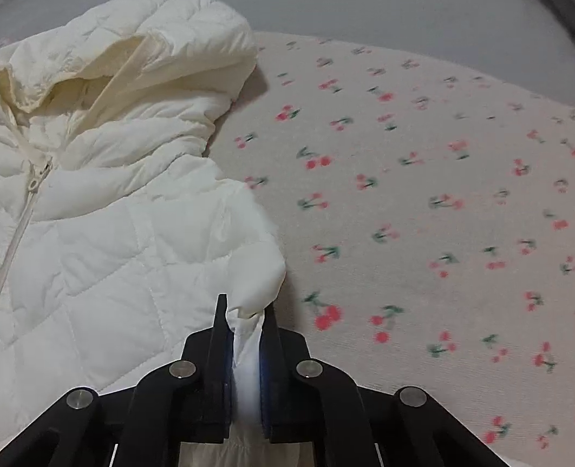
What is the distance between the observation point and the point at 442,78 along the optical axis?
0.689ft

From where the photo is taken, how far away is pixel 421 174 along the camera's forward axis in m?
0.172

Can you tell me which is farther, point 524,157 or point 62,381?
point 524,157

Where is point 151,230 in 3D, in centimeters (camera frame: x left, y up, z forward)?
(6.3, 0.1, 14.7)

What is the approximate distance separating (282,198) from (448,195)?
0.089 metres

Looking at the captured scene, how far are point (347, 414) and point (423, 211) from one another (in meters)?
0.120

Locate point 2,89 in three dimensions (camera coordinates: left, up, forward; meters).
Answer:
(0.227, 0.117, 0.180)

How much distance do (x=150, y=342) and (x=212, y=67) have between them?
16.2 centimetres

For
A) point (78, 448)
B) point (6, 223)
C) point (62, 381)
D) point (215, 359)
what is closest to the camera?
point (78, 448)

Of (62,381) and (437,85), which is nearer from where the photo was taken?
(62,381)

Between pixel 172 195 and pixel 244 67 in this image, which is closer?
pixel 172 195

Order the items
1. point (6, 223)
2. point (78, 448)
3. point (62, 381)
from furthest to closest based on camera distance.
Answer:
1. point (6, 223)
2. point (62, 381)
3. point (78, 448)

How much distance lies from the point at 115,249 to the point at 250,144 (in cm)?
9.3

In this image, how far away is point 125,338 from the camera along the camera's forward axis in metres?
0.131

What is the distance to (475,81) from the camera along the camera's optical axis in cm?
20.9

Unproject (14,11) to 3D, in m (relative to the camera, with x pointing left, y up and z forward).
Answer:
(0.602, 0.510, 0.445)

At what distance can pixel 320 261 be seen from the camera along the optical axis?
5.92 inches

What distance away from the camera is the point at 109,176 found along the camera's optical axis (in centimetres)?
16.9

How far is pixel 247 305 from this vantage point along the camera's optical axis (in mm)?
113

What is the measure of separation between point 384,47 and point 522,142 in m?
0.126

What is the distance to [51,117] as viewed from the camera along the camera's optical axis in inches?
7.93

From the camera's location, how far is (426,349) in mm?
130

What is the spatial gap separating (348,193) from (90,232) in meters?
0.134
